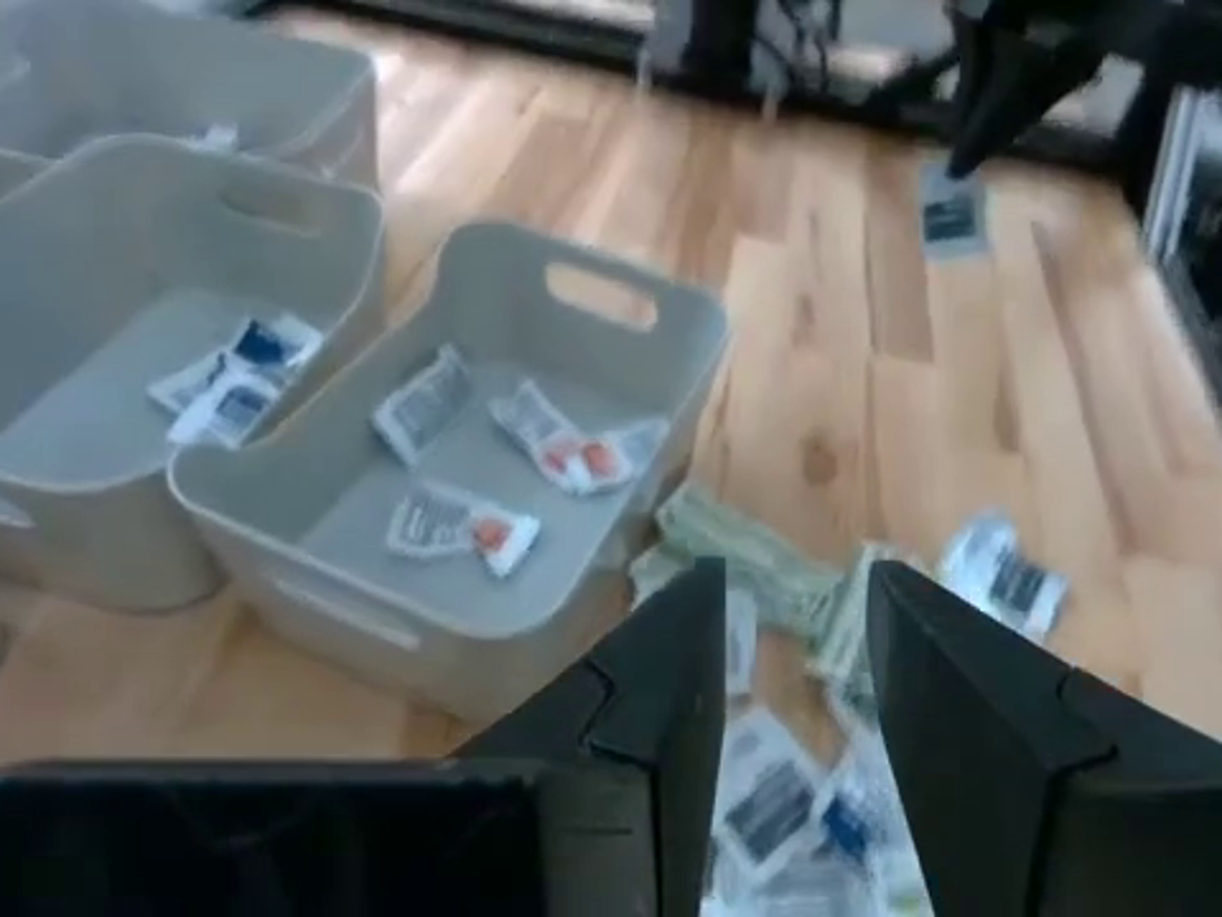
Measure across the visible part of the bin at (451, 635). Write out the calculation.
True span ~ 21.7 cm
Opposite edges: (281, 632), (705, 294)
Apparent span = sqrt((705 - 281)**2 + (632 - 294)**2) = 542 px
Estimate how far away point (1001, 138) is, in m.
0.424
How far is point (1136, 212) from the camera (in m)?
0.685
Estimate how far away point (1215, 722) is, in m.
0.356
